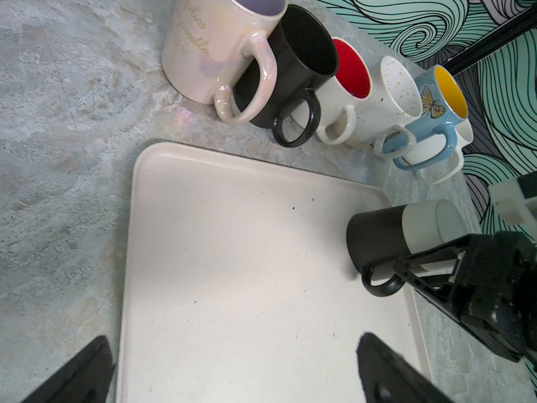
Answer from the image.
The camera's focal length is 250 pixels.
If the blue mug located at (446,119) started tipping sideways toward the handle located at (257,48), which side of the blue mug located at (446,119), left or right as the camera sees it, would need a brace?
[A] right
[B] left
B
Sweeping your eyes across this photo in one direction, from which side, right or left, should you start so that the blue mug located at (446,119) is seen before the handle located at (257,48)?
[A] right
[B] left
A
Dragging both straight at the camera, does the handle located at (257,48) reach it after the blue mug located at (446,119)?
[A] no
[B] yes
A
